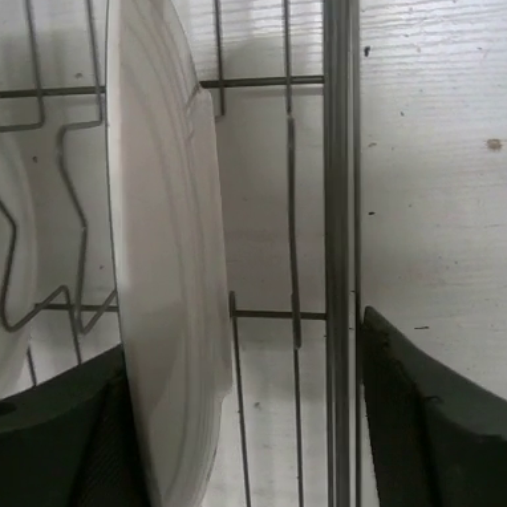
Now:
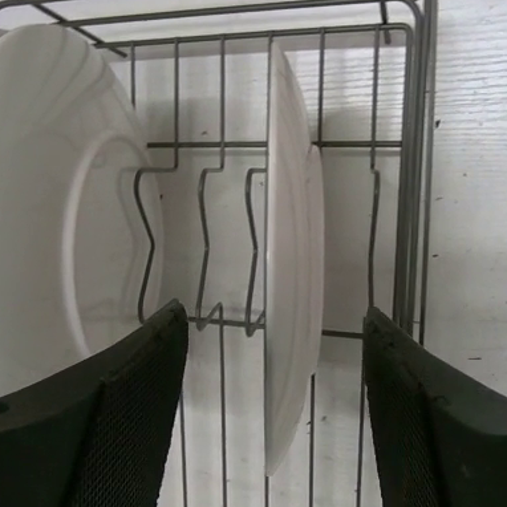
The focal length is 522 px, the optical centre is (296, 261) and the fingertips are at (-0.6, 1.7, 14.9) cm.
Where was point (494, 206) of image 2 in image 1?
[437, 151]
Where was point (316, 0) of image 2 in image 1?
out of view
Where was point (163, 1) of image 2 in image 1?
out of view
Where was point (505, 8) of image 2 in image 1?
out of view
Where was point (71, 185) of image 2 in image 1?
out of view
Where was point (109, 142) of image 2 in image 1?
out of view
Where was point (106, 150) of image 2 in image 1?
out of view
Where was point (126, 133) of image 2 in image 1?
out of view
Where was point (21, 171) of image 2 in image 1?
out of view
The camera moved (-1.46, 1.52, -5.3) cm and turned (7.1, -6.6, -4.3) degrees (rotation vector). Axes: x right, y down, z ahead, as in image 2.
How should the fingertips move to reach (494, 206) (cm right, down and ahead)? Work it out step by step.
In image 1: (437, 151)
Lens distortion: small
Without the rotation = (437, 151) rotated by (-7.1, 6.6, 4.3) degrees = (507, 228)
Disparity in y = 228 - 206 = 22 px
Pixels from centre = 228 - 261 = -33 px
Depth = (focal length * move down - pixels from centre * move ahead) / disparity = (522 * 1.52 - (-33) * (-5.3)) / 22 = (793.44 - 174.9) / 22 = 618.54 / 22 = 28.1 cm
Right of the camera = (x - centre x) * depth / focal length = (494 - 296) * 28.1 / 522 = 10.7 cm
Down from the camera = (y - centre y) * depth / focal length = (206 - 261) * 28.1 / 522 = -3.0 cm
Offset = (right, down, depth) - fingertips = (10.7, -3.0, 28.1) - (-0.6, 1.7, 14.9) = (11.3, -4.7, 13.2) cm
Between the fingers? no
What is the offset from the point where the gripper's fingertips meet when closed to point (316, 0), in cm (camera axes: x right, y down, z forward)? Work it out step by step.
In image 1: out of view, so can't triangulate
Depth ≈ 29.3 cm
Right of the camera ≈ 1.1 cm
Down from the camera ≈ -14.8 cm
Offset = (right, down, depth) - fingertips = (1.1, -14.8, 29.3) - (-0.6, 1.7, 14.9) = (1.7, -16.5, 14.4) cm
Between the fingers? no
